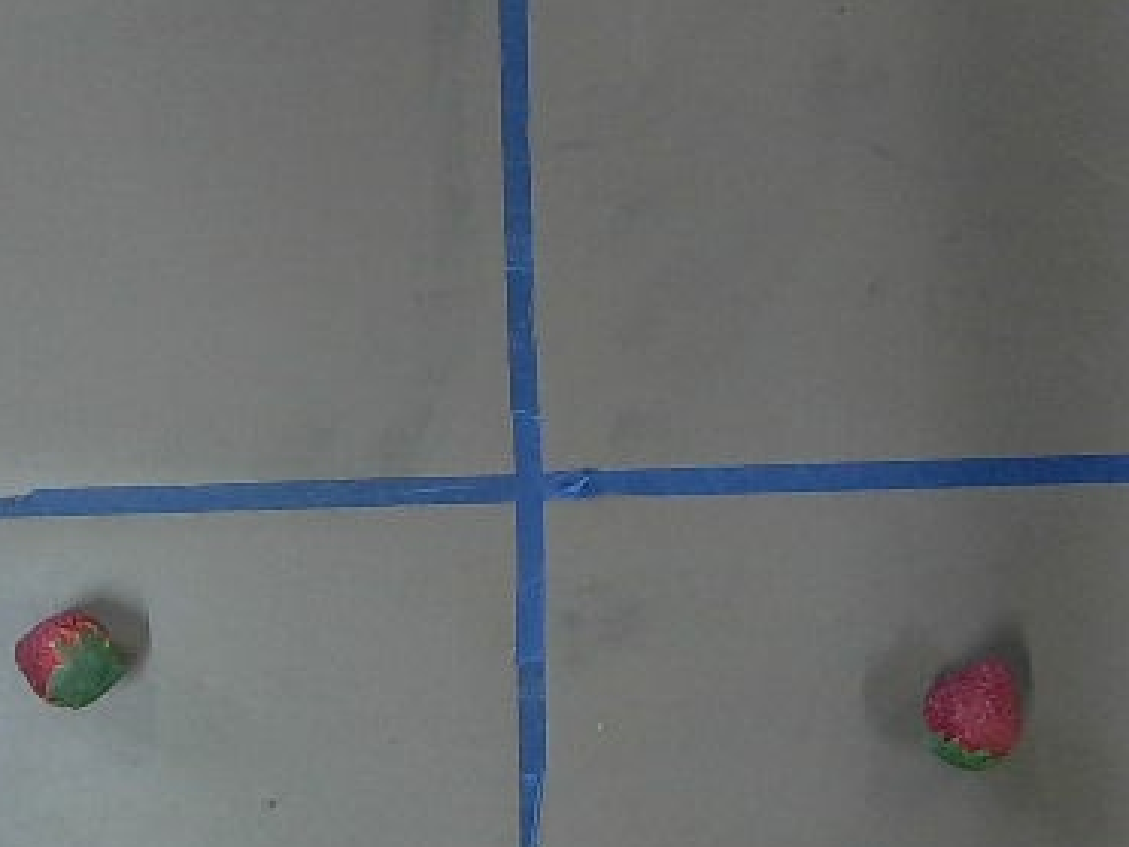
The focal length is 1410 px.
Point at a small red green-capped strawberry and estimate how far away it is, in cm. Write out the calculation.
Location: (71, 657)
Opposite edges: (33, 689), (106, 629)
Span in the image = √((106 − 33)² + (689 − 629)²) = 94 px
Real span ≈ 3.0 cm
Depth = focal length × real span ÷ span in the image = 1410 × 3.0 ÷ 94 = 45.0 cm
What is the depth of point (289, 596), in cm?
49.6
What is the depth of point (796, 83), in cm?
49.4
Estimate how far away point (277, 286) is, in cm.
49.2
